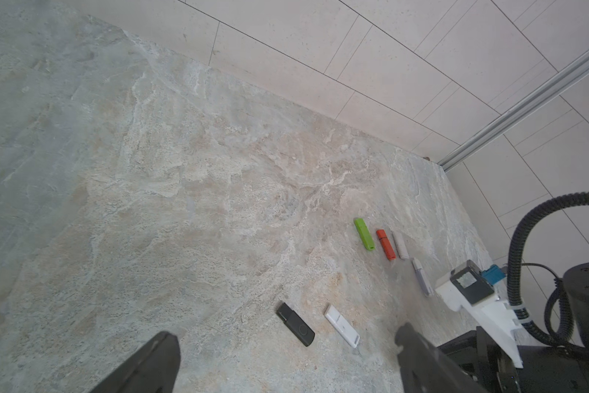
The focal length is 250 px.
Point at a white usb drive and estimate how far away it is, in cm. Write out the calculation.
Pixel: (335, 317)
Endpoints: (327, 308), (357, 343)
Size in the image = √((357 − 327)² + (343 − 308)²) = 46 px
Real size ≈ 5.8 cm
Distance = focal length × real size ÷ size in the image = 250 × 5.8 ÷ 46 = 31.5 cm
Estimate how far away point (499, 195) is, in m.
0.714
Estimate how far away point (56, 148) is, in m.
0.263
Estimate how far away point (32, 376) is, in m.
0.178
